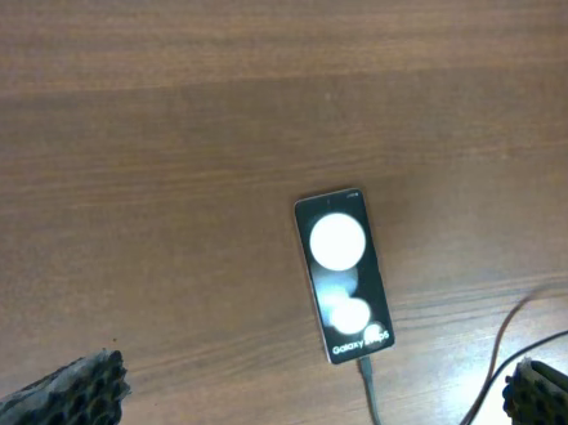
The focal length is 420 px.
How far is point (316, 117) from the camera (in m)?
0.414
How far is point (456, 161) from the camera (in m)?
0.450
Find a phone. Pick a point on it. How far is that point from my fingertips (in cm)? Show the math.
Where the fingertips would meet: pixel (321, 381), depth ≈ 9.5 cm
Phone: pixel (331, 213), depth ≈ 40.9 cm
Ahead = object depth - fingertip depth = 40.9 - 9.5 = 31.4 cm
Right of the fingertips ≈ 0.7 cm
Down from the fingertips ≈ -5.3 cm
Total distance = sqrt(ahead^2 + right^2 + down^2) = sqrt(31.4^2 + 0.7^2 + (-5.3)^2) = 31.9 cm
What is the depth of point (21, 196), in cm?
35.3
